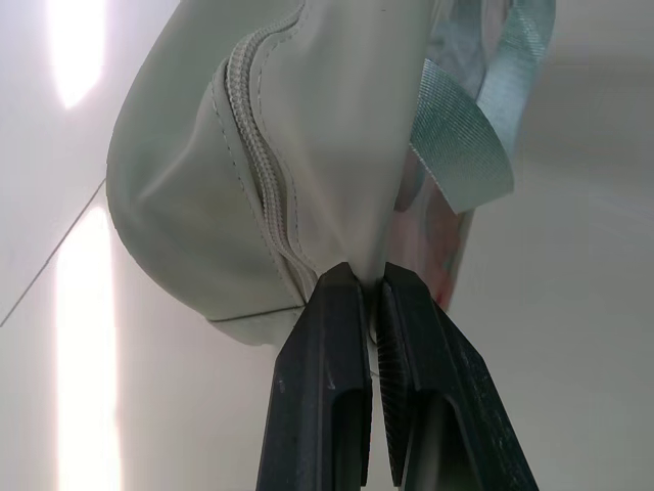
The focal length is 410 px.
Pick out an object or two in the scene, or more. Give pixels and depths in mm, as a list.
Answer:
- zipper (261, 184): 94 mm

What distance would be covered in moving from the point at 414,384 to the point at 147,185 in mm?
84

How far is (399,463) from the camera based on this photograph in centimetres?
6.9

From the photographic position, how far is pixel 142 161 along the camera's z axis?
0.110 m

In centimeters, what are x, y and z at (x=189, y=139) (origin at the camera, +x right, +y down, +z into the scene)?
(-3.5, -2.7, 10.3)

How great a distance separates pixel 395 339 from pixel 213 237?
0.198 ft

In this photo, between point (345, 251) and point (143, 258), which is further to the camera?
point (143, 258)

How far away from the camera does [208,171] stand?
9.6cm

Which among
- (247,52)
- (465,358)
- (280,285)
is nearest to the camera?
(465,358)

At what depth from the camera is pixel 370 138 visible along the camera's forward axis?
7.9 cm

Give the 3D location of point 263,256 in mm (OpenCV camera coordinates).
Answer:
(-17, 3, 110)

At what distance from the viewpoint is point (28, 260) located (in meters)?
0.297

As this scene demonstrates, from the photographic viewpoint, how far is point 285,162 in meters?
0.089

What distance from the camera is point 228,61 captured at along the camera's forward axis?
95mm

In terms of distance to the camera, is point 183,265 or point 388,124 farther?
point 183,265

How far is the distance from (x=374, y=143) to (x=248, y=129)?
0.029 meters

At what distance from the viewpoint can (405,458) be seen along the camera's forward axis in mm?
67

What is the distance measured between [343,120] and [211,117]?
3.3cm
